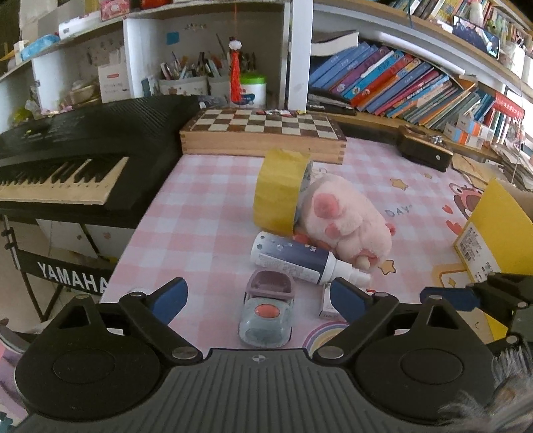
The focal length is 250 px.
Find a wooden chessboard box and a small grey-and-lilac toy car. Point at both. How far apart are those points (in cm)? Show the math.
Wooden chessboard box: at (263, 133), depth ~ 39.1 cm
Small grey-and-lilac toy car: at (266, 313), depth ~ 16.9 cm
Gap across the image ~ 20.9 cm
Depth gap = 39.1 - 16.9 = 22.2 cm
Distance = sqrt(gap across the image**2 + depth gap**2) = sqrt(20.9**2 + 22.2**2) = 30.5 cm
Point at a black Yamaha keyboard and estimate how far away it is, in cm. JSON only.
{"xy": [67, 160], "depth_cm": 39.0}
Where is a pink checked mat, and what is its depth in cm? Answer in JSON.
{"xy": [200, 216], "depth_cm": 30.3}
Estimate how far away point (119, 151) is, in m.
0.384
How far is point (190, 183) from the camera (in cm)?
35.8
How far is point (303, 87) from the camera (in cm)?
46.2
